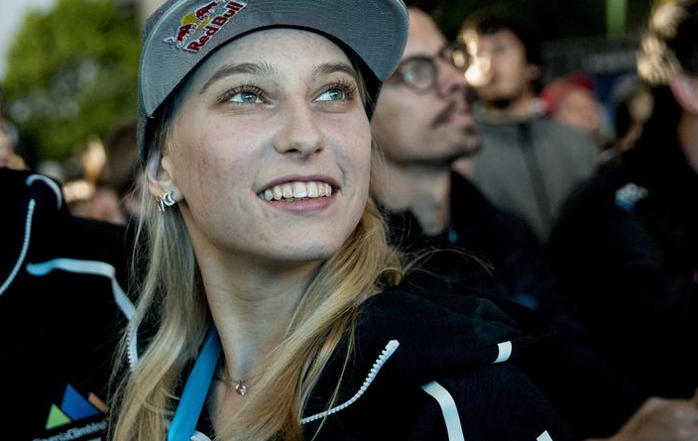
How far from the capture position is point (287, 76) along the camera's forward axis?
6.76 ft

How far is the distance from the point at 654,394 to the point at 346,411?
1.46 metres

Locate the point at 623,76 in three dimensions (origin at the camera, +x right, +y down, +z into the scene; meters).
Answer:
(4.97, -2.61, 19.60)

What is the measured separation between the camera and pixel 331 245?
6.70 feet

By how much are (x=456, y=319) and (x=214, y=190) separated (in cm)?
56

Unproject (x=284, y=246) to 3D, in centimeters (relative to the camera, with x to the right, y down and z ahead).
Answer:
(-12, 5, 203)

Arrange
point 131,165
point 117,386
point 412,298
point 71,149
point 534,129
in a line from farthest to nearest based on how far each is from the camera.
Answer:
point 71,149 → point 534,129 → point 131,165 → point 117,386 → point 412,298

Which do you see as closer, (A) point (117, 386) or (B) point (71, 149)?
(A) point (117, 386)

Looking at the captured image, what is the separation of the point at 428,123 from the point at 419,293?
1.76 m

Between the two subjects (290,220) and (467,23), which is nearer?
(290,220)

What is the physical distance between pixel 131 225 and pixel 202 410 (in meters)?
0.79

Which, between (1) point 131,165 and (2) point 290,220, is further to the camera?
(1) point 131,165

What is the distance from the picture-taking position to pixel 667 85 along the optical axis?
391 cm

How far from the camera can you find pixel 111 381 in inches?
96.6

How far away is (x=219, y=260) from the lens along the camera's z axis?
7.37 feet

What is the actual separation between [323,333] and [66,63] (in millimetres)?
36103

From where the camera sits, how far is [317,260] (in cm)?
212

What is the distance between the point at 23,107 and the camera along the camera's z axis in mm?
37435

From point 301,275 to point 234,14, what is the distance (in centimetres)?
55

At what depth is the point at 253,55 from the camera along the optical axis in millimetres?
2056

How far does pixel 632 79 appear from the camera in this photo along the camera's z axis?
1076 cm

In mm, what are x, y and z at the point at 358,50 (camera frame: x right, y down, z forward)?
(19, -348, 2178)

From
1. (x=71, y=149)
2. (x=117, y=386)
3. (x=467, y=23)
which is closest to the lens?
(x=117, y=386)
